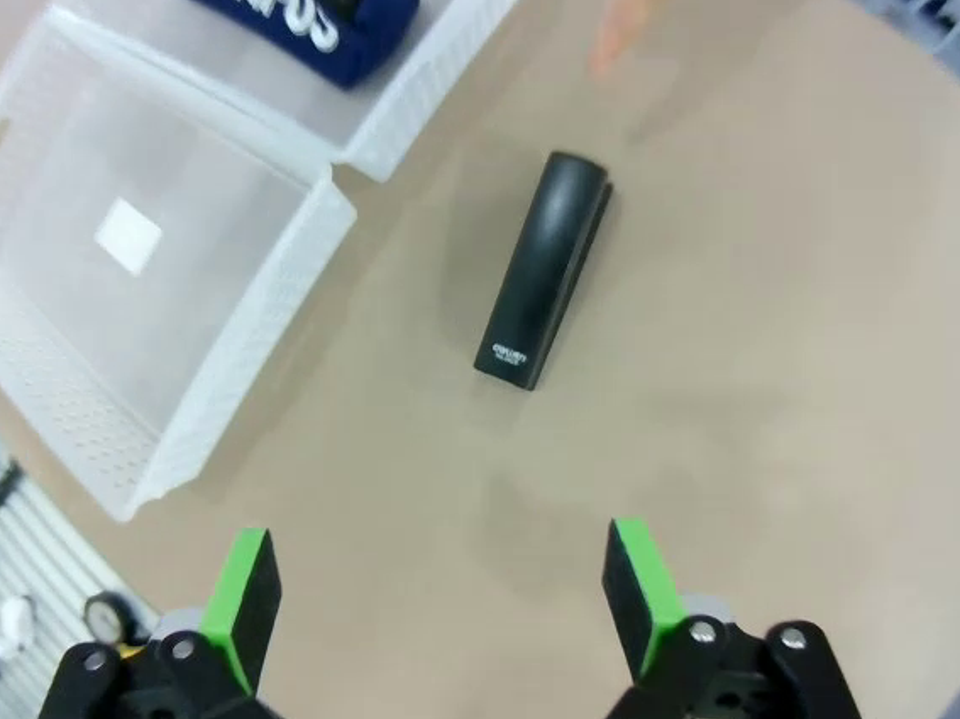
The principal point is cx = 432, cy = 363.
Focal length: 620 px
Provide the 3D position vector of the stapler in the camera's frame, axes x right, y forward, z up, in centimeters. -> (5.0, 27.2, 4.1)
